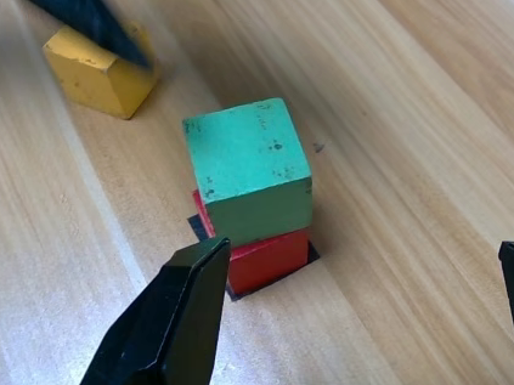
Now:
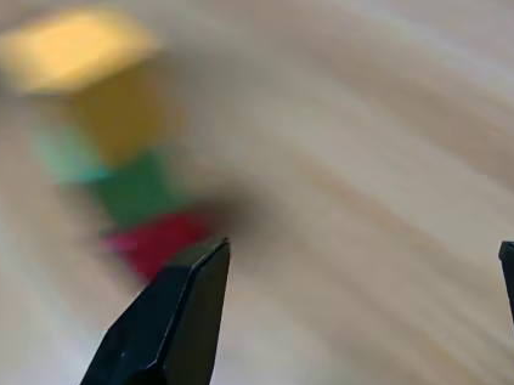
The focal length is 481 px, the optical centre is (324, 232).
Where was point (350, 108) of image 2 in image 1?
[465, 121]
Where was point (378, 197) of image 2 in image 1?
[479, 234]
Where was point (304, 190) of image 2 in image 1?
[401, 207]
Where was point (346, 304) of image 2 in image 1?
[427, 349]
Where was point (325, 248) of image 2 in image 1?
[413, 280]
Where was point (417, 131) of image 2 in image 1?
out of view
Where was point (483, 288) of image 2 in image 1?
out of view
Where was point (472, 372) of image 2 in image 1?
out of view
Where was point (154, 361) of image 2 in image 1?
on the gripper
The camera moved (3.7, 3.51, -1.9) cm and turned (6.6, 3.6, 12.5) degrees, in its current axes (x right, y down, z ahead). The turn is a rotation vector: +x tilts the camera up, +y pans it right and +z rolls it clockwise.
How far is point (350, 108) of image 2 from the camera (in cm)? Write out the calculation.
Match in image 1: (465, 121)
Lens distortion: small
Without the rotation = (465, 121) rotated by (-6.6, -3.6, -12.5) degrees = (410, 155)
Shift in x = 410 − 350 = 60 px
Pixels from centre = 410 − 324 = 86 px
Depth = (focal length × move right − pixels from centre × move ahead) / shift = (481 × 3.7 − 86 × (-1.9)) / 60 = (1779.7 − (-163.4)) / 60 = 1943.1 / 60 = 32.4 cm
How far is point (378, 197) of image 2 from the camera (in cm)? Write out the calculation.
Match in image 1: (479, 234)
Lens distortion: small
Without the rotation = (479, 234) rotated by (-6.6, -3.6, -12.5) degrees = (450, 259)
Shift in x = 450 − 378 = 72 px
Pixels from centre = 450 − 324 = 126 px
Depth = (focal length × move right − pixels from centre × move ahead) / shift = (481 × 3.7 − 126 × (-1.9)) / 72 = (1779.7 − (-239.4)) / 72 = 2019.1 / 72 = 28.0 cm
